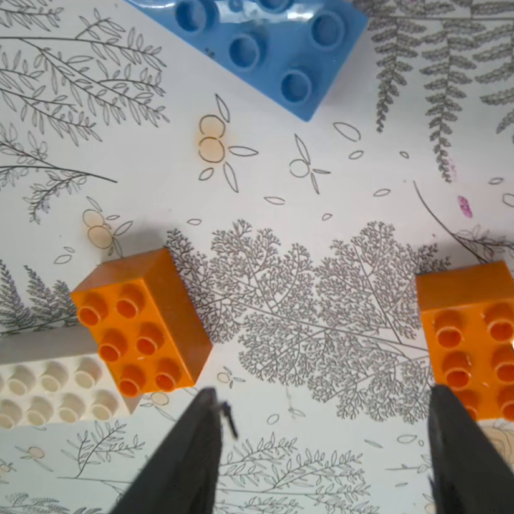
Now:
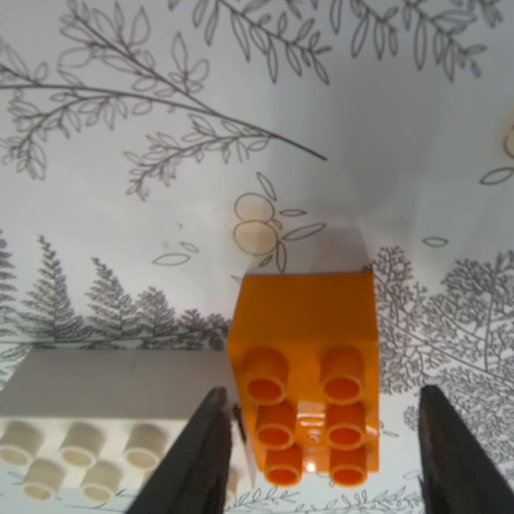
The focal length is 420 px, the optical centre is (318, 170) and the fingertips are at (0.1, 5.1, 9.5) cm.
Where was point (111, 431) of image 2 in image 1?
[35, 369]
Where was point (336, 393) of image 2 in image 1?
[125, 313]
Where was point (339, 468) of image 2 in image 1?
[156, 376]
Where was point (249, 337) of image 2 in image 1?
[85, 288]
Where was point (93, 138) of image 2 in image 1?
[7, 193]
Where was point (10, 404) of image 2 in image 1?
out of view
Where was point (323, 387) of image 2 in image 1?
[118, 311]
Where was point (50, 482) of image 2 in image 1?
[11, 414]
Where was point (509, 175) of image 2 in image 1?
[212, 172]
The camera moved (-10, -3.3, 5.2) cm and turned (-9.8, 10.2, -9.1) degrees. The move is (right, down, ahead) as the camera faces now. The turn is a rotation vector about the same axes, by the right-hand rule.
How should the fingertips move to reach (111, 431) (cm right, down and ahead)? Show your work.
Match in image 1: (35, 369)
Lens distortion: small
Corrected for the turn = (35, 369) rotated by (9.8, -10.2, 9.1) degrees = (-94, 254)
Shift in x = -94 - 111 = -205 px
Pixels from centre = -94 - 318 = -412 px
Depth = (focal length * move right - pixels from centre * move ahead) / shift = (420 * (-10) - (-412) * 5.2) / (-205) = (-4200 - (-2142.4)) / (-205) = -2057.6 / (-205) = 10.0 cm
Right of the camera: about -5.0 cm
Down from the camera: about 5.8 cm
Offset = (right, down, depth) - fingertips = (-5.0, 5.8, 10.0) - (0.1, 5.1, 9.5) = (-5.1, 0.7, 0.5) cm
Between the fingers? no
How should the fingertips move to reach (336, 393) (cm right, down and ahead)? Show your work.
Match in image 1: (125, 313)
Lens distortion: small
Corrected for the turn = (125, 313) rotated by (9.8, -10.2, 9.1) degrees = (19, 208)
Shift in x = 19 - 336 = -317 px
Pixels from centre = 19 - 318 = -299 px
Depth = (focal length * move right - pixels from centre * move ahead) / shift = (420 * (-10) - (-299) * 5.2) / (-317) = (-4200 - (-1554.8)) / (-317) = -2645.2 / (-317) = 8.3 cm
Right of the camera: about 0.4 cm
Down from the camera: about 4.2 cm
Offset = (right, down, depth) - fingertips = (0.4, 4.2, 8.3) - (0.1, 5.1, 9.5) = (0.3, -0.9, -1.2) cm
Between the fingers? maybe
